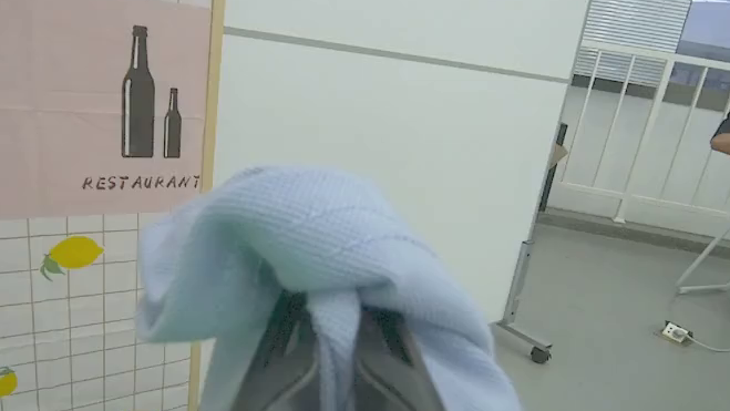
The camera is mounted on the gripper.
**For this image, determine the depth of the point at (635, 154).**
Roughly 3.77 m

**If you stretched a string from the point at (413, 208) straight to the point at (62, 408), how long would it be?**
Roughly 0.91 m

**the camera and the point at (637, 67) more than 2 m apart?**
Yes

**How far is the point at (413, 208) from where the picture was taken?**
Roughly 1.40 m

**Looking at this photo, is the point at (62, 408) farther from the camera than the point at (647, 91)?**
No

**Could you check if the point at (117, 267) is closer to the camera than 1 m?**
Yes

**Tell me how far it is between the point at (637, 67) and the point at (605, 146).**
Roughly 0.53 m

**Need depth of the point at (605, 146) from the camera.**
Roughly 3.80 m

